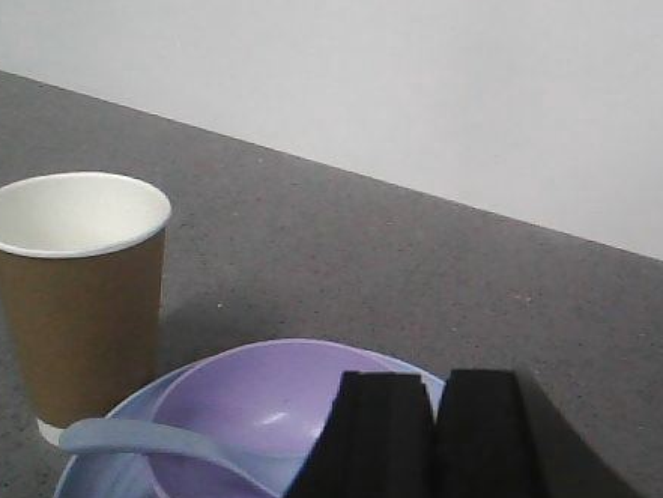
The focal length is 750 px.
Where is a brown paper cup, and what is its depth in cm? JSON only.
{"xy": [51, 259], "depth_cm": 33.6}
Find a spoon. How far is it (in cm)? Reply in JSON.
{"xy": [101, 435], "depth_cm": 30.9}
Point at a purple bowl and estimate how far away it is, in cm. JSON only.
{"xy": [262, 394], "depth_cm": 40.4}
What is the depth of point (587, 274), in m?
0.65
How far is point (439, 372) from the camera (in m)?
0.50
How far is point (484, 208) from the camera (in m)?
0.75
